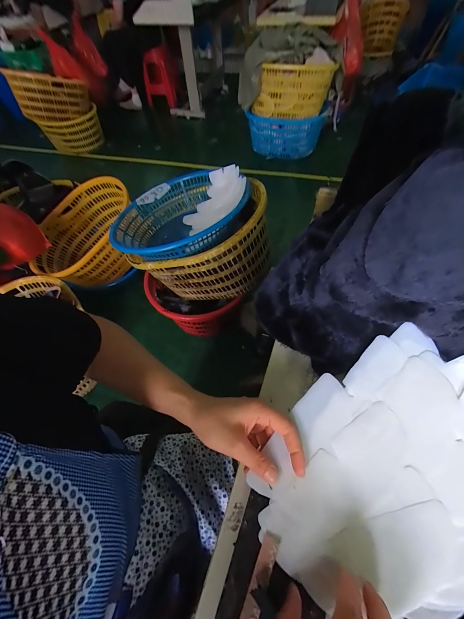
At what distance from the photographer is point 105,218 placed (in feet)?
5.383

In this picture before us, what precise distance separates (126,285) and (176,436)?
1138 mm

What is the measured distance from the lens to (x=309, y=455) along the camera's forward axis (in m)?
0.275

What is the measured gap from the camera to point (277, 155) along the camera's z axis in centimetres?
211.7

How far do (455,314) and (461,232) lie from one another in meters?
0.078

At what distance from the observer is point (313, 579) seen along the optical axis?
23.6 centimetres

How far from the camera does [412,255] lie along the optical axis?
0.259 meters

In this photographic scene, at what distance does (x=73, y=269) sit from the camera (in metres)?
1.245

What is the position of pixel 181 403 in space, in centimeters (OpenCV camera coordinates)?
(-6.0, 11.0, 28.9)

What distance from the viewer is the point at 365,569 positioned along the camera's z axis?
0.232m

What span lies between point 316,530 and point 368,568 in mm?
50

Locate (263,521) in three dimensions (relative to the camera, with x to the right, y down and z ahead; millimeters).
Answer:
(33, 221, 257)

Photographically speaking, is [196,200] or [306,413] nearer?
[306,413]

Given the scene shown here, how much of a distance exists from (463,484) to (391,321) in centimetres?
16.3

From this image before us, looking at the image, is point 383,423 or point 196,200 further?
point 196,200

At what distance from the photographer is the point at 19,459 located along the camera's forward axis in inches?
6.57

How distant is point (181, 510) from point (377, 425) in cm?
31.8

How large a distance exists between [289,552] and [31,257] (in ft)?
4.829

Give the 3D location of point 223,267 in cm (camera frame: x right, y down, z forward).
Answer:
(-3.0, -15.1, 87.9)

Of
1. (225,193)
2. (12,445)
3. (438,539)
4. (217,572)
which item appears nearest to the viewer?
(12,445)

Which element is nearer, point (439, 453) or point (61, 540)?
point (61, 540)

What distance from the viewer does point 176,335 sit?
1.264m

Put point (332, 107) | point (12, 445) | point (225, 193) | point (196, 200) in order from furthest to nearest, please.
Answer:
point (332, 107) > point (196, 200) > point (225, 193) > point (12, 445)
